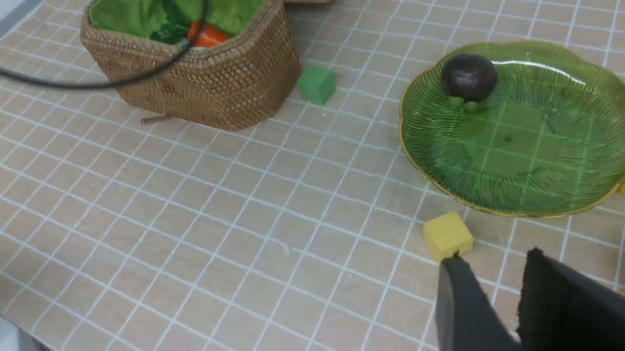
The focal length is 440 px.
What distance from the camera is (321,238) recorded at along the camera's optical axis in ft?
1.571

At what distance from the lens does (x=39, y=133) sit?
2.153 feet

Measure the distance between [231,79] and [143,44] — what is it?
0.380 feet

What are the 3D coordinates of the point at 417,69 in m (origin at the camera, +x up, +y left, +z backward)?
(0.152, -0.126, -0.590)

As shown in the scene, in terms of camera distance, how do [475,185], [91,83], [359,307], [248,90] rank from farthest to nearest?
[91,83] → [248,90] → [475,185] → [359,307]

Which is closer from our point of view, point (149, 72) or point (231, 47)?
point (231, 47)

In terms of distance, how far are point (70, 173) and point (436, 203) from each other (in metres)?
0.479

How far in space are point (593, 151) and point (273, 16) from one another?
1.261 feet

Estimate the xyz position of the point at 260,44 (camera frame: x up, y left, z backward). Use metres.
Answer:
(0.161, 0.071, -0.512)

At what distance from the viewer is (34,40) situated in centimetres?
79.9

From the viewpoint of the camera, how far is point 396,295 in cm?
43.2

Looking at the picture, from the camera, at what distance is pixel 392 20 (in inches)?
25.63

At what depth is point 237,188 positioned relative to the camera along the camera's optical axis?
1.760 ft

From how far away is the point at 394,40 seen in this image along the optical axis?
2.059ft

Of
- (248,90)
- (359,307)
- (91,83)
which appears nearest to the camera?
(359,307)

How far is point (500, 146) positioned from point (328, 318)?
0.888 ft

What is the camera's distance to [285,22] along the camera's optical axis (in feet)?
1.800

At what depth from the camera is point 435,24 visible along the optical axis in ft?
2.067

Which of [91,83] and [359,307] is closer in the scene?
[359,307]

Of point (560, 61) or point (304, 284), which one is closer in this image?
point (304, 284)

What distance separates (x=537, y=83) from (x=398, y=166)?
19.7 centimetres

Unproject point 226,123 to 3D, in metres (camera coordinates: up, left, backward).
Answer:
(0.078, 0.125, -0.577)

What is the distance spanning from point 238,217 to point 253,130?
0.130 m
